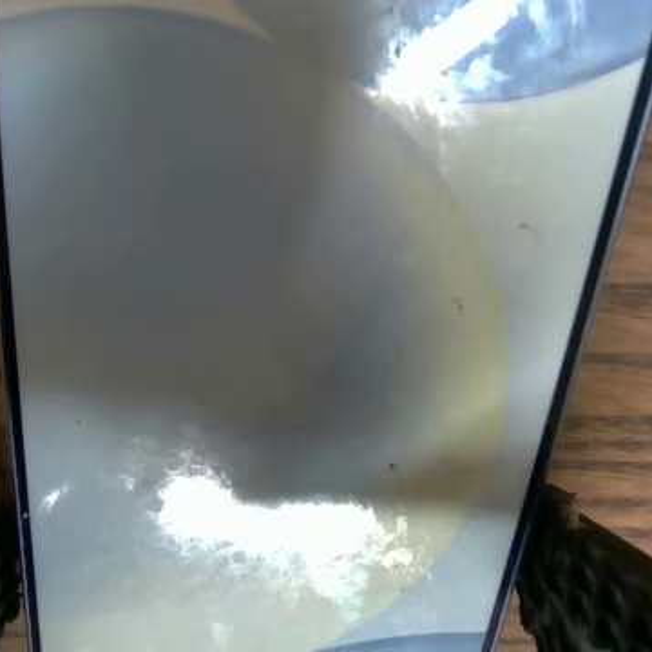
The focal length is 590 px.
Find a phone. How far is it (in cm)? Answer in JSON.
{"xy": [310, 180], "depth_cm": 6.9}
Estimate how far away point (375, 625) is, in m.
0.093
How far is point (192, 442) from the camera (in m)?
0.081
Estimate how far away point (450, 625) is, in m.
0.093
